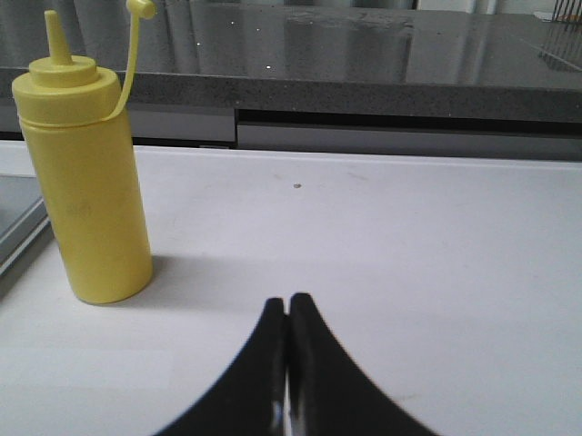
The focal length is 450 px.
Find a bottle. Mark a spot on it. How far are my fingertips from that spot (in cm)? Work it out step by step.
Where the fingertips would meet: at (299, 330), depth ≈ 11.7 cm
Bottle: at (71, 99), depth ≈ 25.6 cm
Ahead = object depth − fingertip depth = 25.6 − 11.7 = 13.9 cm
Right of the fingertips ≈ -12.6 cm
Down from the fingertips ≈ -9.3 cm
Total distance = √(ahead² + right² + down²) = √(13.9² + (-12.6)² + (-9.3)²) = 20.9 cm
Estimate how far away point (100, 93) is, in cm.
26.6
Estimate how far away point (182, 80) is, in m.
0.532
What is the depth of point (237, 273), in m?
0.374
